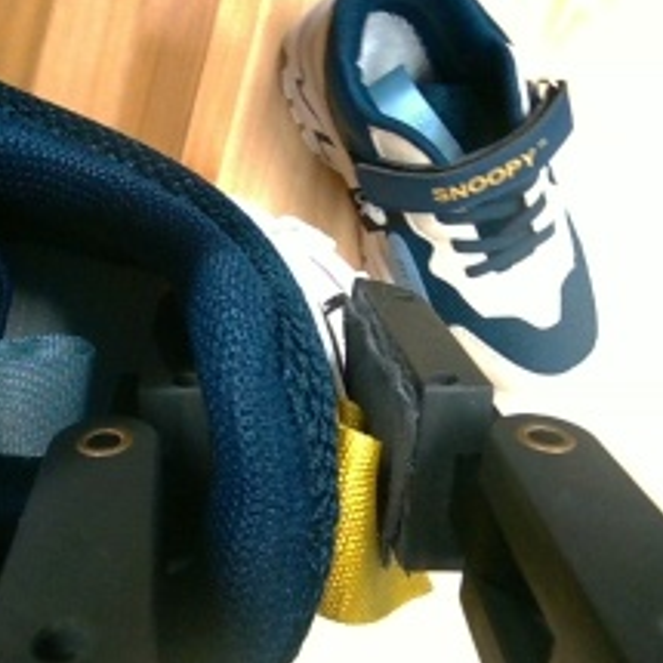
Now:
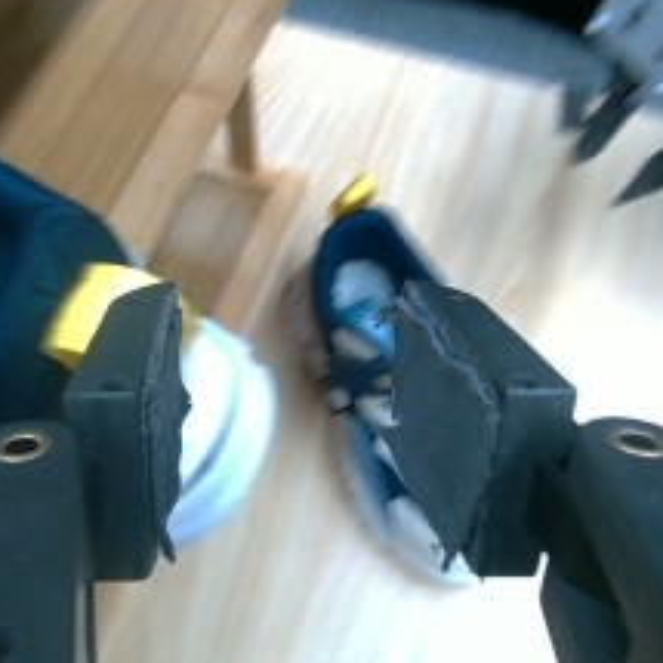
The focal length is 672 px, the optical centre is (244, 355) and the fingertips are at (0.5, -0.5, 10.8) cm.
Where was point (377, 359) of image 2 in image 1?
[430, 168]
